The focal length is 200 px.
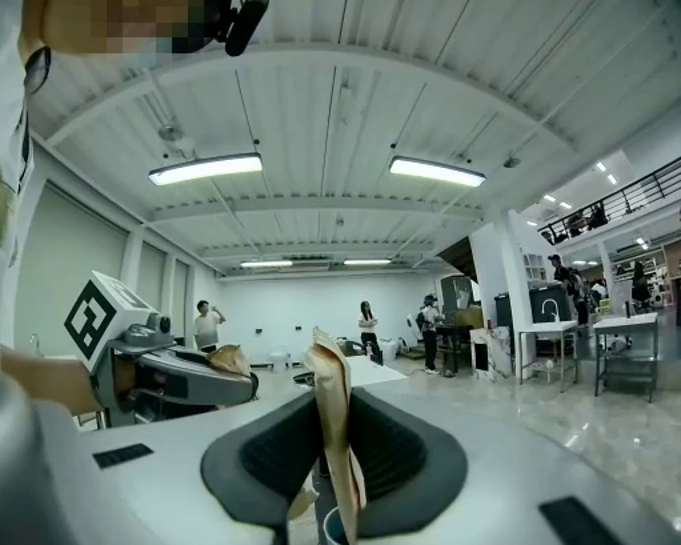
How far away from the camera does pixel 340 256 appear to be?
505.4 centimetres

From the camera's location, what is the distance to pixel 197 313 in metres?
4.02

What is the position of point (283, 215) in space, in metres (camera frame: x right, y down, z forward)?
(-0.977, -0.993, 3.349)

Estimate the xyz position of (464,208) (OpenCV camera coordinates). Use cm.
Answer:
(233.7, -123.9, 343.5)

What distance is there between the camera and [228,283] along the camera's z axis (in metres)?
4.70

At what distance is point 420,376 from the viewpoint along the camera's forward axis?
3495 mm

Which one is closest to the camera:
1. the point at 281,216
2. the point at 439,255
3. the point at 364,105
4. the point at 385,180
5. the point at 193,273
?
the point at 364,105

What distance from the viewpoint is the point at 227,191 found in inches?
100.49

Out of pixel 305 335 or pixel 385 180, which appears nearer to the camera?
pixel 385 180

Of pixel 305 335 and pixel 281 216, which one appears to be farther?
pixel 305 335

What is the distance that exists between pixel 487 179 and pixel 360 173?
6.569ft

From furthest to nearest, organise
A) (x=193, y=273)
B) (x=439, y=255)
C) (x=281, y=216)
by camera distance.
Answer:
(x=439, y=255) > (x=193, y=273) > (x=281, y=216)

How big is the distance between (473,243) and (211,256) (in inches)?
231.60

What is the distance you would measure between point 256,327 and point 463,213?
16.772 feet

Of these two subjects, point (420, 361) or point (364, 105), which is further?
point (420, 361)

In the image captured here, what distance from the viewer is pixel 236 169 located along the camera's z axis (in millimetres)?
1787

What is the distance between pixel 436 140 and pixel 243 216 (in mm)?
3064

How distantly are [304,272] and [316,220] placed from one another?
5.601 ft

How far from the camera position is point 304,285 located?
16.296 feet

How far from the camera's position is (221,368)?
160mm

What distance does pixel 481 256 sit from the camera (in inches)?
150.90

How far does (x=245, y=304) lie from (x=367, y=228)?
3.39 m

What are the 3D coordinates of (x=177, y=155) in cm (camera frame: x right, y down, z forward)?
(-181.6, -136.5, 175.3)
